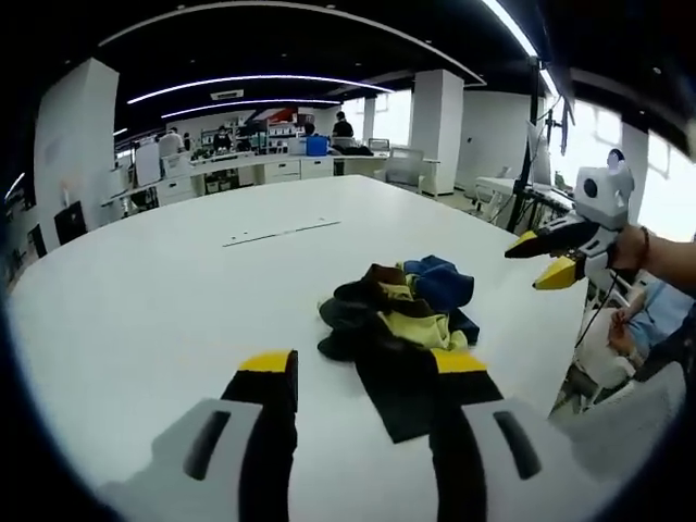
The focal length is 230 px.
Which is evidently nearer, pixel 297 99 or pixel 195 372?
pixel 195 372

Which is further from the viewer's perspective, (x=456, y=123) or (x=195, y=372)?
(x=456, y=123)

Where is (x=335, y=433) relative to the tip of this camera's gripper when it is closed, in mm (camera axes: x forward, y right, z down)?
(27, -17, 100)

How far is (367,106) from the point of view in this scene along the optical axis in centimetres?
574.2

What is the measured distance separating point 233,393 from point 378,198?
0.80 metres

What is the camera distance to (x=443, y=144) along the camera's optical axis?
3812 mm

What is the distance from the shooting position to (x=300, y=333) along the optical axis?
0.829 ft

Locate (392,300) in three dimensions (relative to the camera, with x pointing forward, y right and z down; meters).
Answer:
(0.230, 0.034, 0.046)

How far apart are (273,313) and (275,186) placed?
791 millimetres

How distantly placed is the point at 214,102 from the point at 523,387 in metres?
7.11

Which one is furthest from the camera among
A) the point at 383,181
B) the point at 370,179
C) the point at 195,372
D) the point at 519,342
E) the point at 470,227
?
the point at 383,181

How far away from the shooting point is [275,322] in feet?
0.86

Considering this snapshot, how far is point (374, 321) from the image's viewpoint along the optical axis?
0.21 metres

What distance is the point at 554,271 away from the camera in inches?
6.43

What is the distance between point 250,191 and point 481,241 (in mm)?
860

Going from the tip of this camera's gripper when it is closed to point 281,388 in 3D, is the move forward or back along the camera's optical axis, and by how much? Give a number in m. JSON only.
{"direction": "back", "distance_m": 0.051}

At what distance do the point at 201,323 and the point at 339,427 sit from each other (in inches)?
8.52

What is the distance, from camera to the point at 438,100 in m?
3.40

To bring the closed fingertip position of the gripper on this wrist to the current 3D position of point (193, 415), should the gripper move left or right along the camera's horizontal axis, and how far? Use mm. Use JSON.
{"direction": "left", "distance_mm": 52}

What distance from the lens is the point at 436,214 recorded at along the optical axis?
68.5cm

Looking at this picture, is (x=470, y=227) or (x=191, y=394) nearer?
(x=191, y=394)

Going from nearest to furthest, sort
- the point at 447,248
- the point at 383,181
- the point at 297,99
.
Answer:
the point at 447,248
the point at 383,181
the point at 297,99

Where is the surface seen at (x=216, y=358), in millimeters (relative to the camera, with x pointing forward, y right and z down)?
(202, -158, 114)

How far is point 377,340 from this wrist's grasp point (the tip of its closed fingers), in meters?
0.09

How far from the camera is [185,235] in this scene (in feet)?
1.54

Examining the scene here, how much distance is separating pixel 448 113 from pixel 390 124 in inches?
83.33

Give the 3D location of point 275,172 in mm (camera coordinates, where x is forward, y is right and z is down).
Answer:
(2115, -838, -847)
